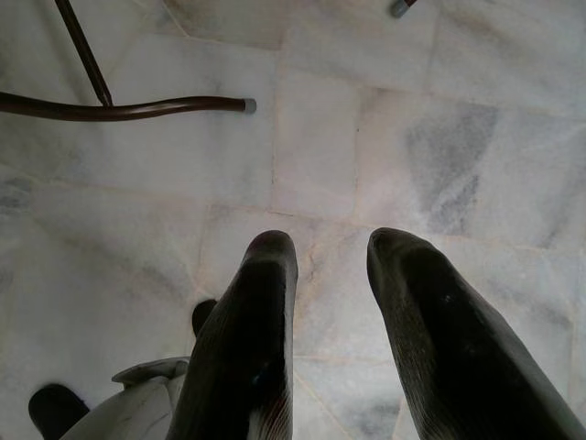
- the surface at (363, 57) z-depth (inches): 28.0
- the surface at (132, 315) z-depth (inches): 25.6
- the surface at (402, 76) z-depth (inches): 28.0
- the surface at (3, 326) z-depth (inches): 25.2
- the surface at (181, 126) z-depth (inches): 26.9
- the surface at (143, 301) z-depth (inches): 25.7
